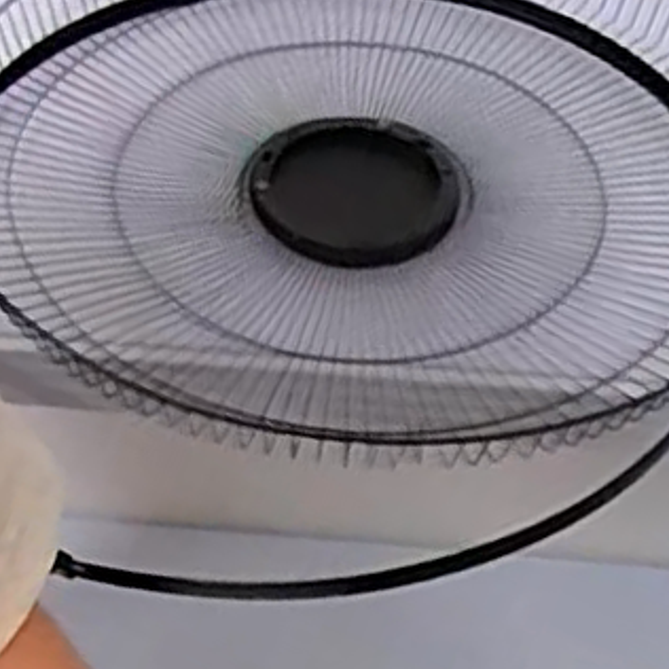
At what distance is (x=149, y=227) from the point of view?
749 mm

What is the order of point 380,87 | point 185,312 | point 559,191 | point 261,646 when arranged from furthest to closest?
point 261,646 > point 380,87 > point 559,191 > point 185,312

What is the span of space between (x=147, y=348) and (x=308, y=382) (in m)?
0.094

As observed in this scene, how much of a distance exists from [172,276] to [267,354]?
79mm

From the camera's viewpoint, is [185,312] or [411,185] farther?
[411,185]

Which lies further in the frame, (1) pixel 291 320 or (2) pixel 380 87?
(2) pixel 380 87

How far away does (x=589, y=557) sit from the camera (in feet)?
5.230

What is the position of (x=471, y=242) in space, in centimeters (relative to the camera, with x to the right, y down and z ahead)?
(8.1, -5.5, 76.0)

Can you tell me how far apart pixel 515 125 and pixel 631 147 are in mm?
80

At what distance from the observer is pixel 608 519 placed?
62.02 inches

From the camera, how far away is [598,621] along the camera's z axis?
1546 mm

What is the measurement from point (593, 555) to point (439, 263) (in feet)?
3.090

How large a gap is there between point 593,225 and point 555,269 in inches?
1.79

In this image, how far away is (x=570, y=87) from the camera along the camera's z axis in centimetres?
91.1

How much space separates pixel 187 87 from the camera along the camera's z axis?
2.789 feet

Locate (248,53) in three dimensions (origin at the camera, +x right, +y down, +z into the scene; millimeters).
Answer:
(-61, -199, 889)

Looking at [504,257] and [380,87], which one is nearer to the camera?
[504,257]

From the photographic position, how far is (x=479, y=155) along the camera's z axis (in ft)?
2.701

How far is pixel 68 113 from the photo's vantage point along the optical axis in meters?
0.814

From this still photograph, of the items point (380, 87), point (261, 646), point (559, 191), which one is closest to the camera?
point (559, 191)

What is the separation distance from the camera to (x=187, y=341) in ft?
2.301

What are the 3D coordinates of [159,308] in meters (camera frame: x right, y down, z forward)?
(-0.100, -0.015, 0.709)

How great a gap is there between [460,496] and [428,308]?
385 mm
